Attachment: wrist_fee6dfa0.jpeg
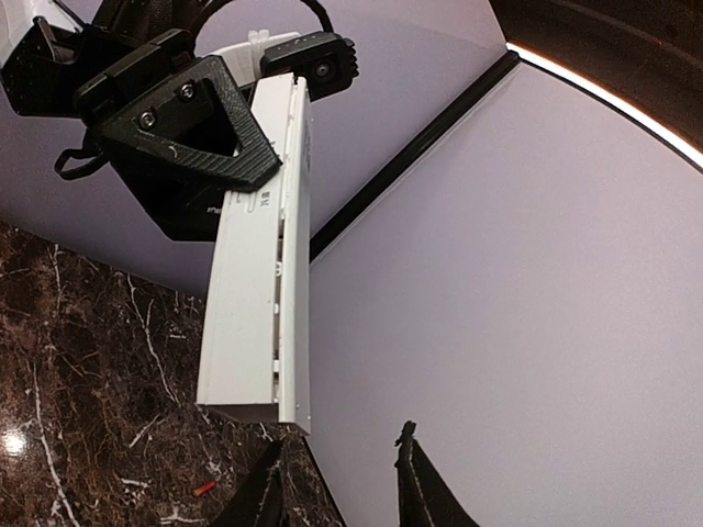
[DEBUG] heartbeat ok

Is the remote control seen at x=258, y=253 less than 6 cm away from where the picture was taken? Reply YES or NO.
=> NO
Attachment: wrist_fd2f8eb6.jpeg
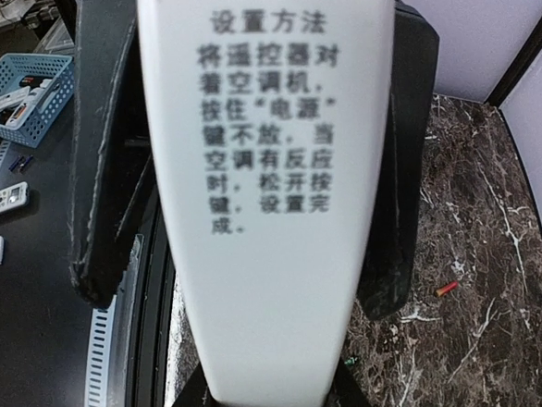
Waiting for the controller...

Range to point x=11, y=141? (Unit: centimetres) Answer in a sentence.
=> Point x=11, y=141 lies at roughly 54.2 cm from the camera.
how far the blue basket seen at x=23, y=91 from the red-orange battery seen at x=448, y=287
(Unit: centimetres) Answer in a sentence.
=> The vector from the blue basket seen at x=23, y=91 to the red-orange battery seen at x=448, y=287 has a length of 99.5 cm.
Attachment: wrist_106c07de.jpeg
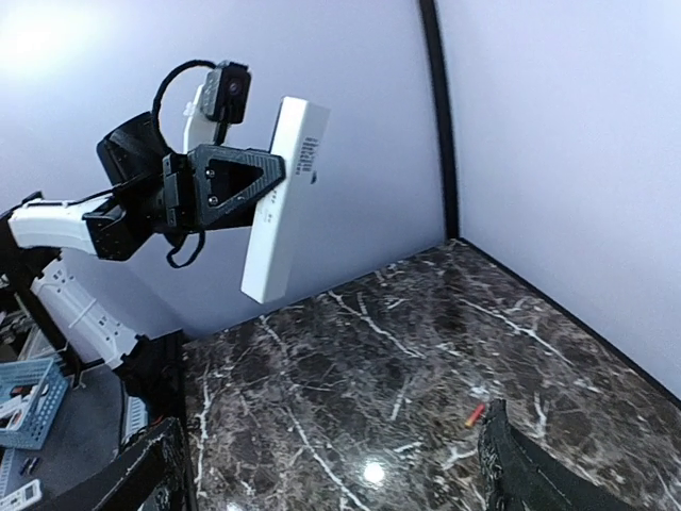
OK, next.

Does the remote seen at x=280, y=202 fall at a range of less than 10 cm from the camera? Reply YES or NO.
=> NO
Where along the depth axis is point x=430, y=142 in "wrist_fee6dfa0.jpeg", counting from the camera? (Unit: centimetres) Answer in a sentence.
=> Point x=430, y=142 in "wrist_fee6dfa0.jpeg" sits 84.4 cm from the camera.
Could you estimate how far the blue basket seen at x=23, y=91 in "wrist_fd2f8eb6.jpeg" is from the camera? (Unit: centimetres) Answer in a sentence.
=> The blue basket seen at x=23, y=91 in "wrist_fd2f8eb6.jpeg" has a depth from the camera of 58.1 cm.
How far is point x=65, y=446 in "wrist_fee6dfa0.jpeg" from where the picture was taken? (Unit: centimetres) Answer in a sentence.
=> From where the picture was taken, point x=65, y=446 in "wrist_fee6dfa0.jpeg" is about 34.0 cm away.
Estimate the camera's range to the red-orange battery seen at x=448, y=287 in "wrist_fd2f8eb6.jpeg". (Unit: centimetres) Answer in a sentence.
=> In camera coordinates, the red-orange battery seen at x=448, y=287 in "wrist_fd2f8eb6.jpeg" has a depth of 44.6 cm.
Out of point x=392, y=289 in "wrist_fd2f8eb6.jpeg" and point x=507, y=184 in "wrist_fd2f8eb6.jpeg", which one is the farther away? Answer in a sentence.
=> Between point x=392, y=289 in "wrist_fd2f8eb6.jpeg" and point x=507, y=184 in "wrist_fd2f8eb6.jpeg", the one lying at greater depth is point x=507, y=184 in "wrist_fd2f8eb6.jpeg".
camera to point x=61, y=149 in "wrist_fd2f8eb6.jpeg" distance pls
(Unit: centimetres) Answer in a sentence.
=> The distance between the lens and point x=61, y=149 in "wrist_fd2f8eb6.jpeg" is 53.8 cm.
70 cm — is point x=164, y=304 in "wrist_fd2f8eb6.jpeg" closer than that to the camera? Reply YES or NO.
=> YES
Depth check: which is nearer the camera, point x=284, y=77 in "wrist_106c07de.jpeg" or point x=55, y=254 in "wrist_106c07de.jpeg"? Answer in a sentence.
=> Of the two, point x=284, y=77 in "wrist_106c07de.jpeg" and point x=55, y=254 in "wrist_106c07de.jpeg", the one nearest the camera is point x=55, y=254 in "wrist_106c07de.jpeg".
